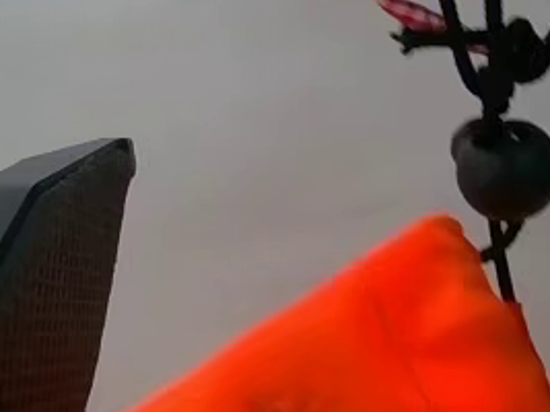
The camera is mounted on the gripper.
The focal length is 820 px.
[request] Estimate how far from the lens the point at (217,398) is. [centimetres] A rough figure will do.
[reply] About 15 centimetres
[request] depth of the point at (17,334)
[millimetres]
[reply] About 72 millimetres
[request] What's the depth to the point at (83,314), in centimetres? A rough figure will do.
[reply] About 9 centimetres
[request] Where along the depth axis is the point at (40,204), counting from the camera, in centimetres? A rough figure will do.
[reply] About 8 centimetres
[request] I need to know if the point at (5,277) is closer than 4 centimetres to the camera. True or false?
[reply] False
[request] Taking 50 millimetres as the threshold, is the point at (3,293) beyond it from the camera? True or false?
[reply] True
